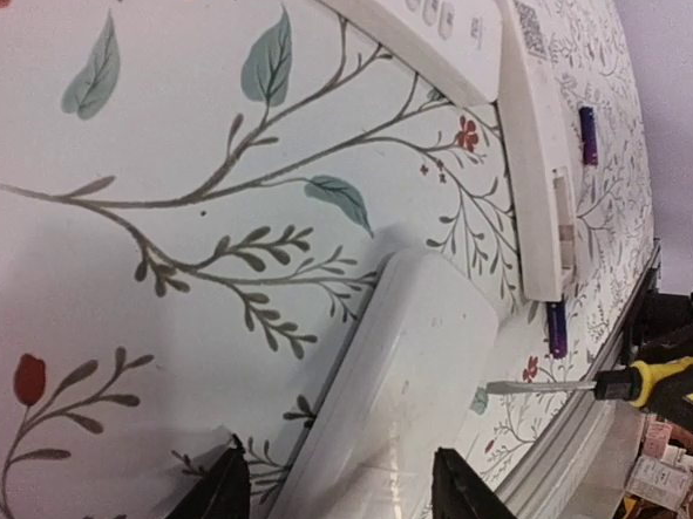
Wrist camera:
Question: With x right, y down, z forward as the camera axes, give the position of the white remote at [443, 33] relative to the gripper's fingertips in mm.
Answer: (34, -129, 21)

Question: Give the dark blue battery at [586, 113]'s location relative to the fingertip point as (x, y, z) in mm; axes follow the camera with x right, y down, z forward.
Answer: (178, -162, 143)

